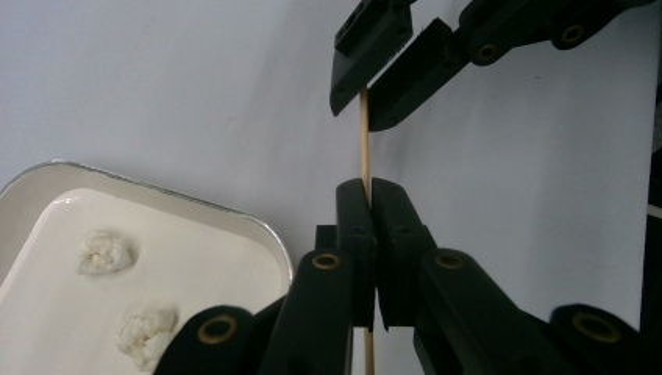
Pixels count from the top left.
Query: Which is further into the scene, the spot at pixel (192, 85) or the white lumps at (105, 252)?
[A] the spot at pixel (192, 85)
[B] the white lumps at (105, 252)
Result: A
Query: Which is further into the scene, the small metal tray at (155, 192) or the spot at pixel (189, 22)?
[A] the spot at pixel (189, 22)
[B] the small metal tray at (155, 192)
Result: A
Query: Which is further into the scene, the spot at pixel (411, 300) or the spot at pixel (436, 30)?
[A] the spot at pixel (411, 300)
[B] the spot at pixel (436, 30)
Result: B
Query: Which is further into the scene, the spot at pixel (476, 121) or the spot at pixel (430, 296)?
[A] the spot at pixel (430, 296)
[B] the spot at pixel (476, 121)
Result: B
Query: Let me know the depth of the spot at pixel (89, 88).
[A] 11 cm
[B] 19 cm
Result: B
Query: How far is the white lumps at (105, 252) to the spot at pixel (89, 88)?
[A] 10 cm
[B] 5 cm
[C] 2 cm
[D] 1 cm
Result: A
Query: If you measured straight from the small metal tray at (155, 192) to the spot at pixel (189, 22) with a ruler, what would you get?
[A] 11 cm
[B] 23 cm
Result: A
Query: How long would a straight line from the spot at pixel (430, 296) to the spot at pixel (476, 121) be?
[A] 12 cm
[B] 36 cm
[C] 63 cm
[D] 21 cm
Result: A
